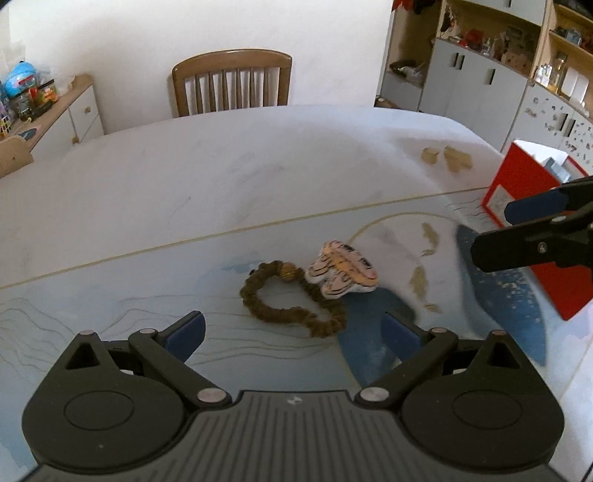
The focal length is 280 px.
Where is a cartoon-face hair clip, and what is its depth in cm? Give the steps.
Position in the image: (343, 273)
Edges: (318, 255), (363, 292)
Apparent size = sqrt((363 - 318)^2 + (292 - 255)^2) = 58 px
True size: about 4.4 cm
Depth = focal length * true size / apparent size = 280 * 4.4 / 58 = 21.2 cm
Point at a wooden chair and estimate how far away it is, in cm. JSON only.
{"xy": [232, 83], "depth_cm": 94.3}
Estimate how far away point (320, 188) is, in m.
0.310
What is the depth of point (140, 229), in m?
0.250
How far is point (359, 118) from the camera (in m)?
0.468
